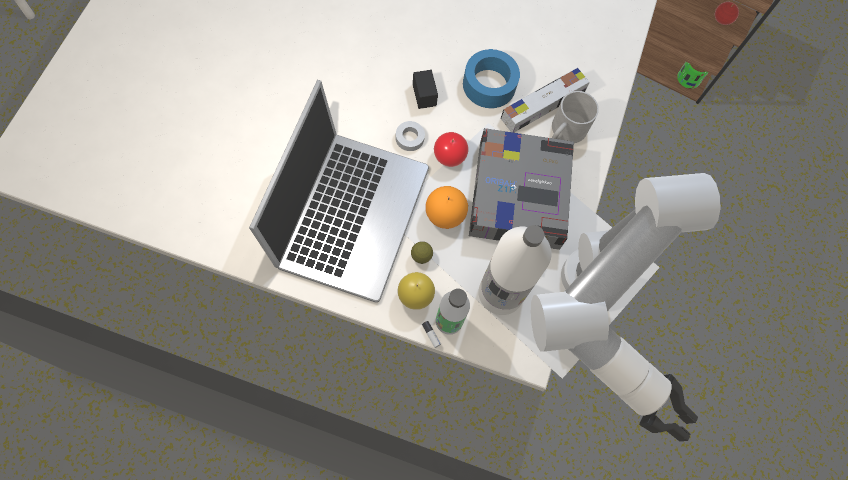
Using depth, how far is the bottle located at (514,269) from the box located at (425,89)?
0.51 meters
Less than 3 meters between the lens and the box located at (425,89)? Return a boolean.
true
In this picture, how far from the camera is the bottle located at (514,269)?
1.13 meters
